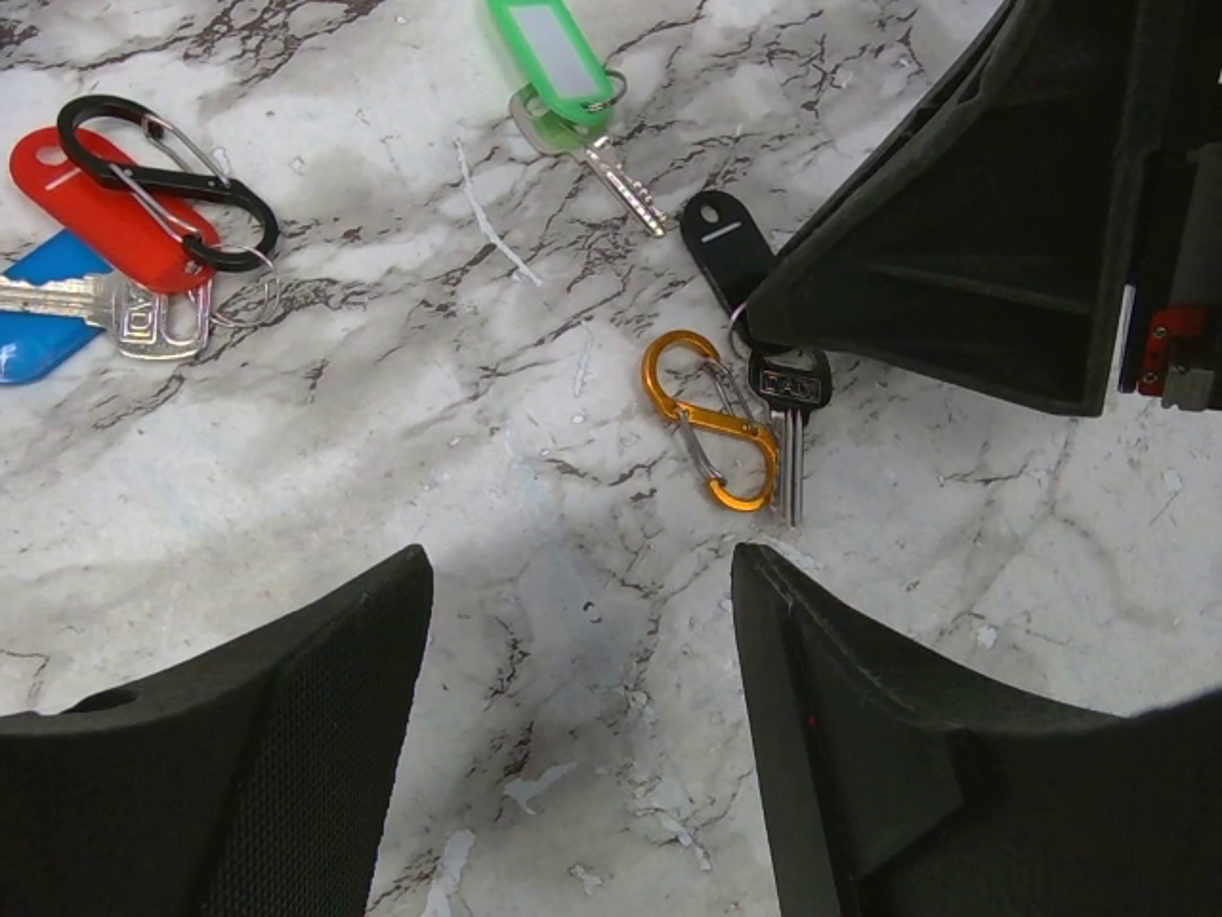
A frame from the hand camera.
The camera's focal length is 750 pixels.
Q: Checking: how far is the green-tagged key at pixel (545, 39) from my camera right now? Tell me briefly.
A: I'd estimate 194 mm.
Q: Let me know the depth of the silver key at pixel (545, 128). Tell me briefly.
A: It's about 196 mm away.
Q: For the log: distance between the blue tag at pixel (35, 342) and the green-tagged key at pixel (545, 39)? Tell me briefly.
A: 141 mm
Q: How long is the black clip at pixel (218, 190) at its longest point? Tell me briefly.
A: Estimated 53 mm.
